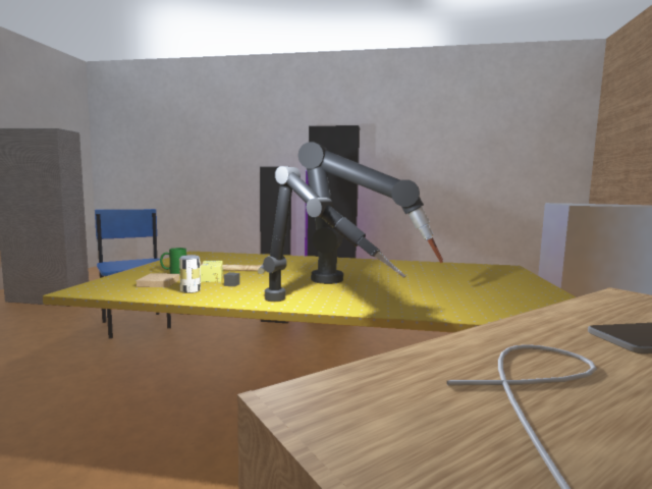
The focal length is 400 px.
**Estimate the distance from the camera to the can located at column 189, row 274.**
The depth of the can located at column 189, row 274 is 135 cm.

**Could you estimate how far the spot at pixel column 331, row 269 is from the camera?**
Seen from the camera, the spot at pixel column 331, row 269 lies at a depth of 155 cm.

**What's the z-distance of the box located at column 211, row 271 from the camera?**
In this image, the depth of the box located at column 211, row 271 is roughly 152 cm.

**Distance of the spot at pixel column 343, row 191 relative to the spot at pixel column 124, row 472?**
A straight line from the spot at pixel column 124, row 472 to the spot at pixel column 343, row 191 would be 213 cm long.

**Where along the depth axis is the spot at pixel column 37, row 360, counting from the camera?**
The distance between the lens and the spot at pixel column 37, row 360 is 235 cm.

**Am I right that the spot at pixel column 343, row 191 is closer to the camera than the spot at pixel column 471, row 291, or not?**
no

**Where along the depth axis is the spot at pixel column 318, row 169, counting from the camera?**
The camera's distance to the spot at pixel column 318, row 169 comes out to 151 cm.

